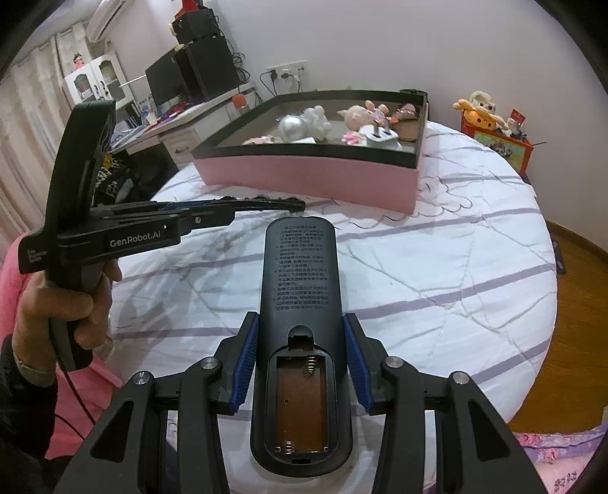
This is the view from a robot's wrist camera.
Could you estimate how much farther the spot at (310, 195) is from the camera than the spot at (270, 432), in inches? 6.3in
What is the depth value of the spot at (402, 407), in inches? 2.2in
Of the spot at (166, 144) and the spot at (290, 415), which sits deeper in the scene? The spot at (166, 144)
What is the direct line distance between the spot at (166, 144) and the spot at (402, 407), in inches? 55.5in
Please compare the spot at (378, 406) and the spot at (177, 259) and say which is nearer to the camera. The spot at (378, 406)
